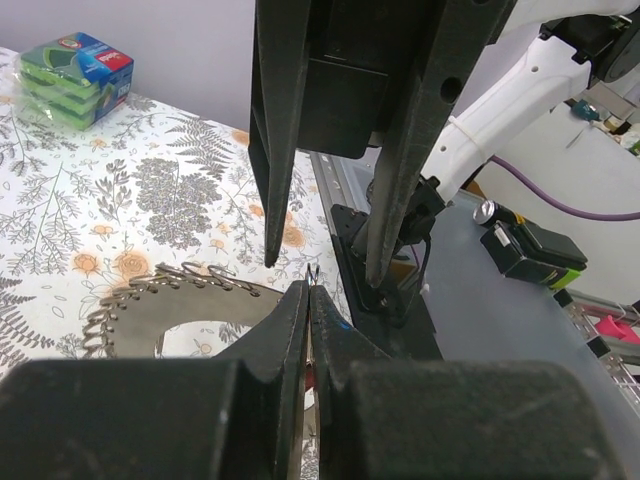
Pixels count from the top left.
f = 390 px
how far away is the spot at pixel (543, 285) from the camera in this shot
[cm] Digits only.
76.7

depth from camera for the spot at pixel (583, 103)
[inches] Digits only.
93.4

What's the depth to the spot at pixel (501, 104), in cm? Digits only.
41.6

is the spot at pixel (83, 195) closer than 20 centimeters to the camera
no

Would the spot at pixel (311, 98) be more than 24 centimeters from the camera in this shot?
no

